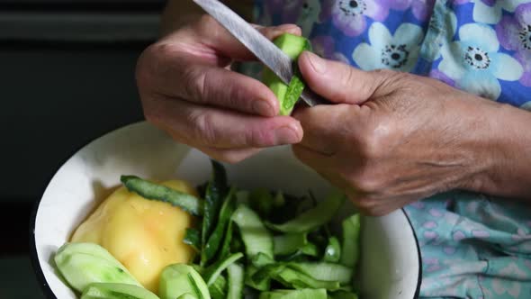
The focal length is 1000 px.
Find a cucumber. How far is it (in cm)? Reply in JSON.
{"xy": [90, 266], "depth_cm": 59.3}
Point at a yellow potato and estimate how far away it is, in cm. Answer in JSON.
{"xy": [140, 232], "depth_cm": 63.5}
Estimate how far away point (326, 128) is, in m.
0.610
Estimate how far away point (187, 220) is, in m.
0.675
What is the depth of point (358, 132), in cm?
60.7
